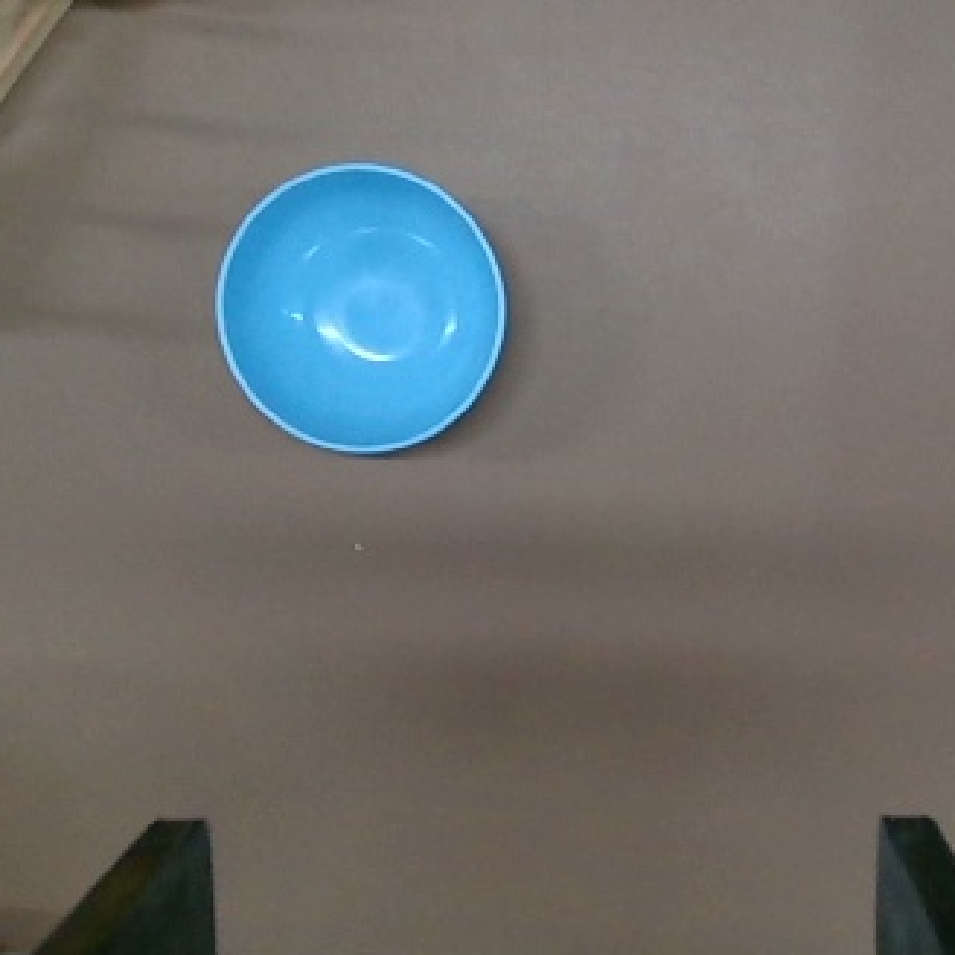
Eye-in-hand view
In the gripper's own coordinates, how far up or down is the blue bowl near <362, 301> from its approach axis? In cm, please. Use signs: + is up.
+8.4
Which way, and how far, should the hand shift sideways to be centered on the blue bowl near <362, 301>? In cm, please. Positive means right.
-11.9
If the hand keeps moving straight where it points, how far until the fingertips are level with the blue bowl near <362, 301>? In cm, please.
40.7
